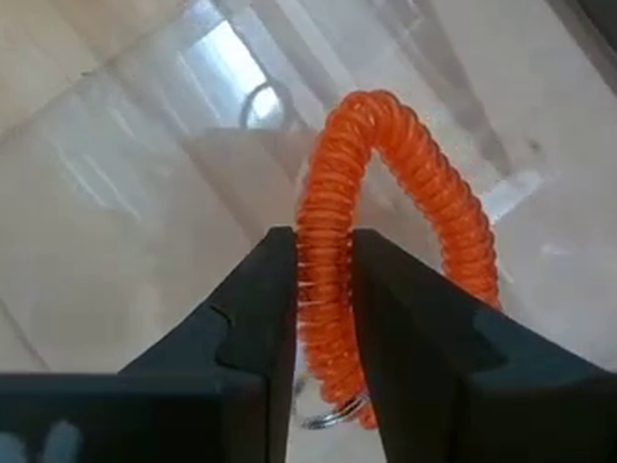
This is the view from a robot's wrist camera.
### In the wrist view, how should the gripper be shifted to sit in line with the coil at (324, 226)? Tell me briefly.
0.1 centimetres to the left and 0.4 centimetres up, roughly.

